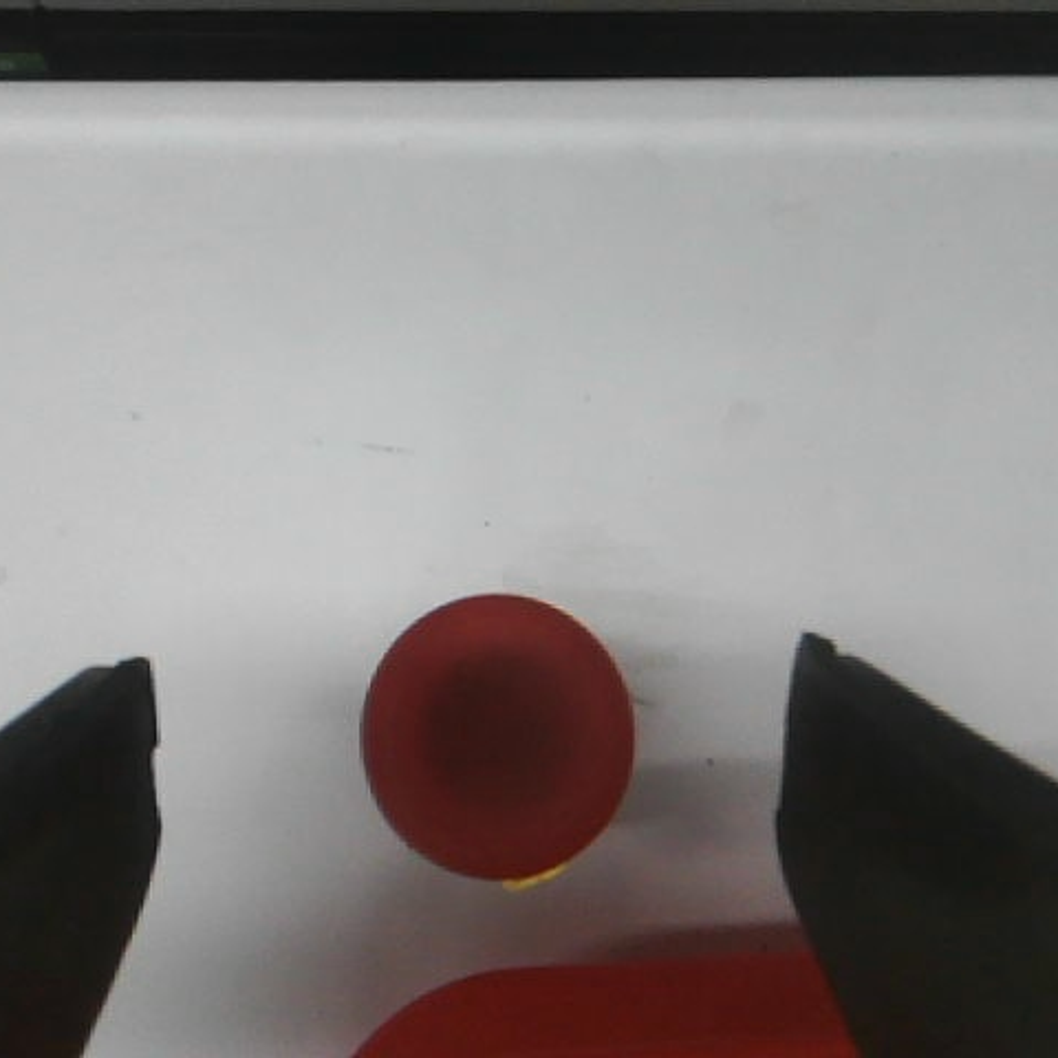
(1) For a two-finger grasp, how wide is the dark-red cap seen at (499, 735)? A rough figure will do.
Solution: 4 centimeters.
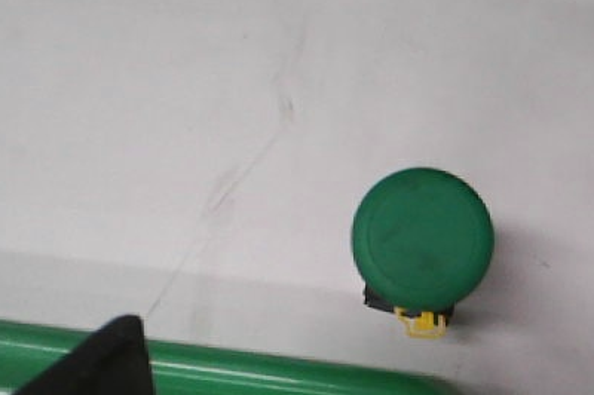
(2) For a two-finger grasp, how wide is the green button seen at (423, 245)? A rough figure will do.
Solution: 4 centimeters.
